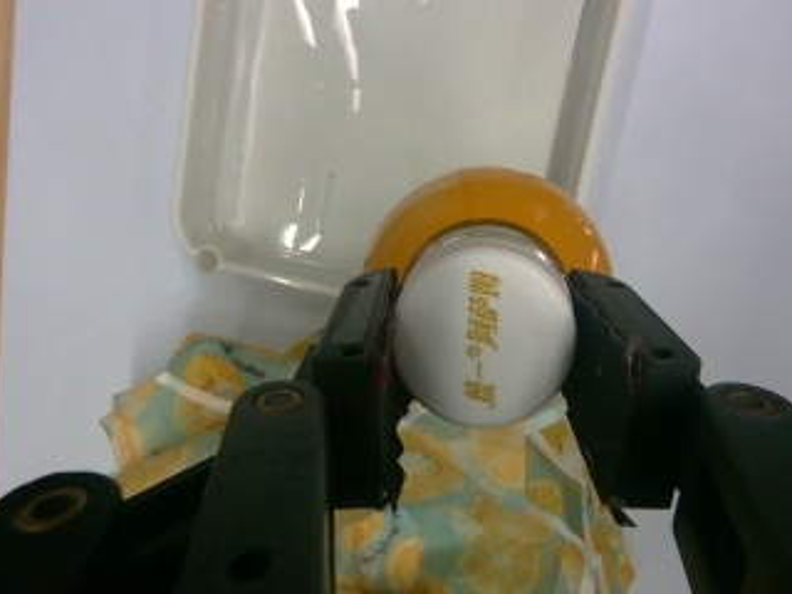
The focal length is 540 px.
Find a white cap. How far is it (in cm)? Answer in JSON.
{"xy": [486, 320], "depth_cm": 9.2}
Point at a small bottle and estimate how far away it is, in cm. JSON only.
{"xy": [481, 241], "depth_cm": 9.1}
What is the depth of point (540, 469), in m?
0.279
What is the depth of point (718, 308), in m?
0.295
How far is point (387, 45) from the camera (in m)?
0.288
